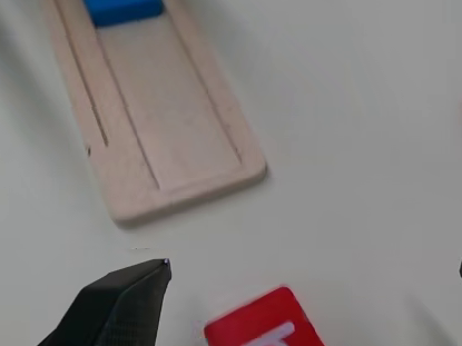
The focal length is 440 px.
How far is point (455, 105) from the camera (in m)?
0.201
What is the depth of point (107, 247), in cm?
15.4
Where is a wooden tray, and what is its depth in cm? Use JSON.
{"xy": [169, 139], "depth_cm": 17.0}
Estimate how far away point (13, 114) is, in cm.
17.1
